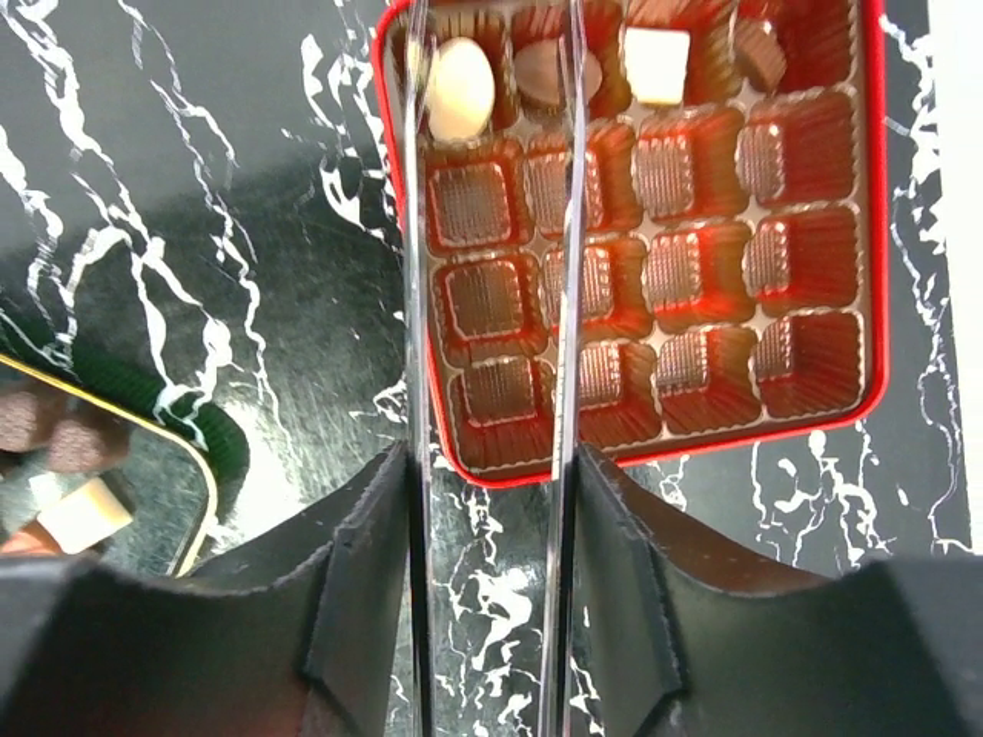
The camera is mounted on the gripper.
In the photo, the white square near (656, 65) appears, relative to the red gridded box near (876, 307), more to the left.
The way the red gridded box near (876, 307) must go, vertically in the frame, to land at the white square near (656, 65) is up.
